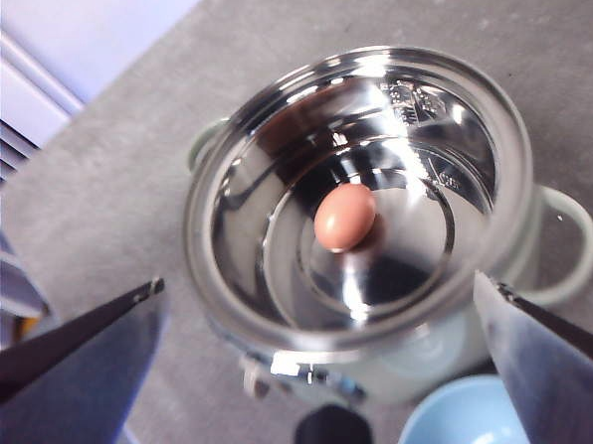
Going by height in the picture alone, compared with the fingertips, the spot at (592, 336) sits lower.
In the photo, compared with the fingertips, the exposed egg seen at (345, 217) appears higher.
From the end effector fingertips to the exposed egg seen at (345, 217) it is 0.202 metres.
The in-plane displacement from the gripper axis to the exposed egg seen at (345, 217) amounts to 0.015 metres right and 0.057 metres down.
